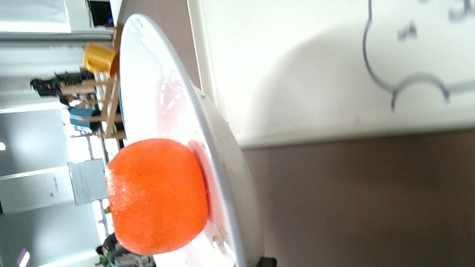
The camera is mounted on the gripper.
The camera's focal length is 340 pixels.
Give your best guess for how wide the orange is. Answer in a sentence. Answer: Edge to edge, the orange spans 2.0 inches.
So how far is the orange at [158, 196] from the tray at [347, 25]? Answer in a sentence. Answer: The straight-line distance between the orange and the tray is 5.4 inches.
